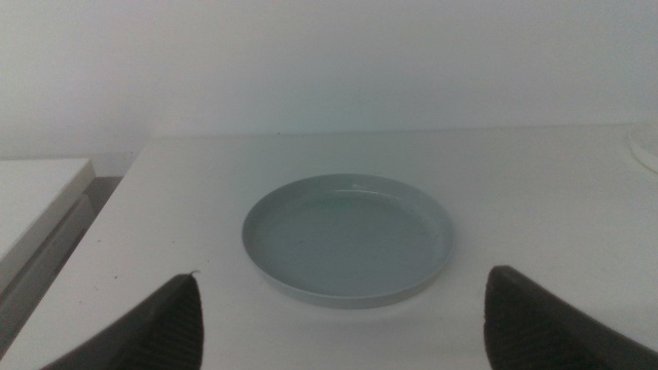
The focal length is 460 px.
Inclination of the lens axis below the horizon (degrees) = 30
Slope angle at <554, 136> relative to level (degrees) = 0
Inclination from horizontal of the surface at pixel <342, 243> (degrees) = 1
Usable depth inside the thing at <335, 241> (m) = 0.015
